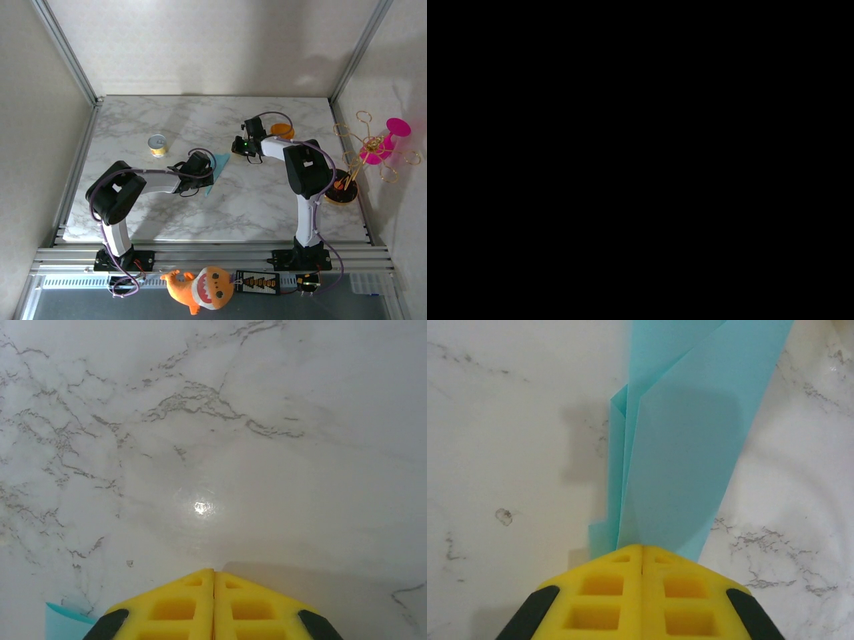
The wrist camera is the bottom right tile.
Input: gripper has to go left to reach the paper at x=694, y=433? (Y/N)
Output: N
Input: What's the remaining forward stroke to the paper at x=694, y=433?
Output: Looks like 33 millimeters.
